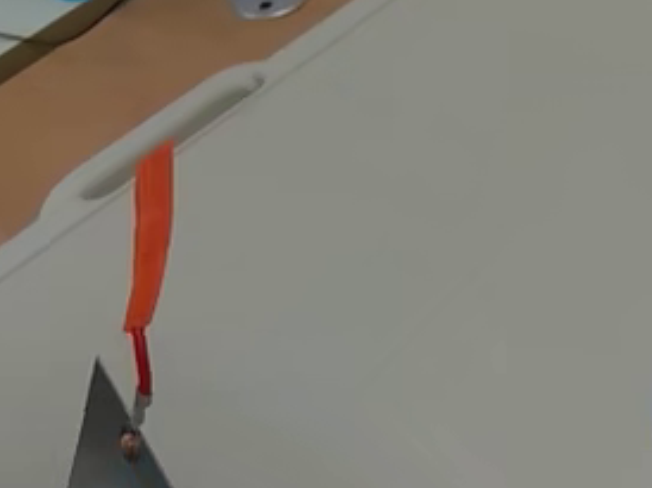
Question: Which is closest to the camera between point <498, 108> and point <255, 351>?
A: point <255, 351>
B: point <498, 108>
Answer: A

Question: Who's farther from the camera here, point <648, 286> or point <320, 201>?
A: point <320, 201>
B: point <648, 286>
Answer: A

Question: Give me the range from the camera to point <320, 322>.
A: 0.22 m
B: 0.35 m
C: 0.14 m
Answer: B

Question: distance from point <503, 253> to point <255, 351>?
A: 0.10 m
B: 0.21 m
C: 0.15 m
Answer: A

